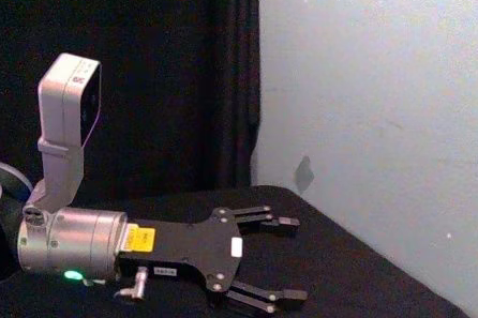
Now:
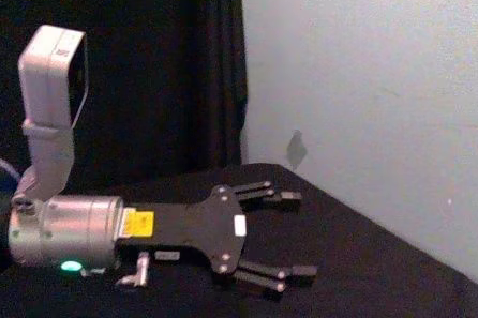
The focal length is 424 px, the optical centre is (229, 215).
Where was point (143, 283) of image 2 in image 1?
[140, 296]
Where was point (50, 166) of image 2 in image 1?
[60, 181]
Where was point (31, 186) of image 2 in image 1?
[41, 198]
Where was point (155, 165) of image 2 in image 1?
[166, 181]
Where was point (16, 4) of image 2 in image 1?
[44, 22]
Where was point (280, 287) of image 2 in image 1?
[270, 309]
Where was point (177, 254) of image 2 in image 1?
[174, 271]
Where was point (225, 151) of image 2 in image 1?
[235, 172]
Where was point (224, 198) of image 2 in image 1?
[224, 220]
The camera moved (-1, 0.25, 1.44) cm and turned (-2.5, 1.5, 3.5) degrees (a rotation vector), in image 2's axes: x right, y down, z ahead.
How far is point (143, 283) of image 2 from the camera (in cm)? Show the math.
Match in image 1: (140, 296)
Lens distortion: small
Without the rotation = (140, 296) rotated by (2.5, -1.5, -3.5) degrees = (134, 283)
Shift in x = 134 - 143 = -9 px, too small to triangulate
Depth ≈ 29.6 cm
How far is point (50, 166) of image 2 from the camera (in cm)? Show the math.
Match in image 1: (60, 181)
Lens distortion: small
Without the rotation = (60, 181) rotated by (2.5, -1.5, -3.5) degrees = (44, 173)
Shift in y = 173 - 166 = 7 px, too small to triangulate
Depth ≈ 25.9 cm
